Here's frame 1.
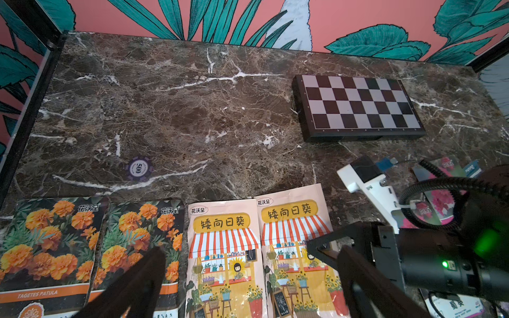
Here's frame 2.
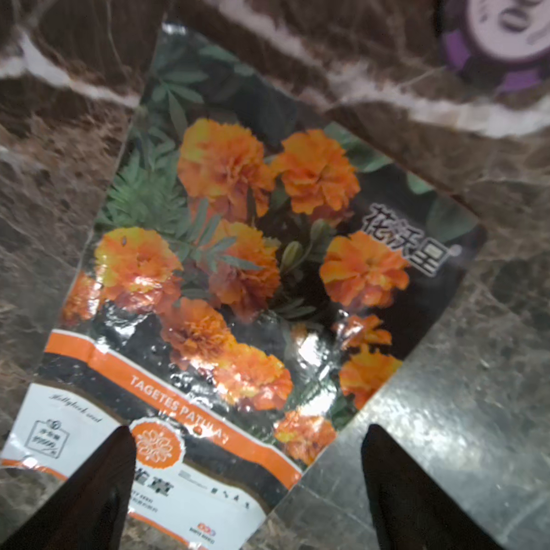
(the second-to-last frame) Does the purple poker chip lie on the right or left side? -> left
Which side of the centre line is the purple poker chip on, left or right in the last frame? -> right
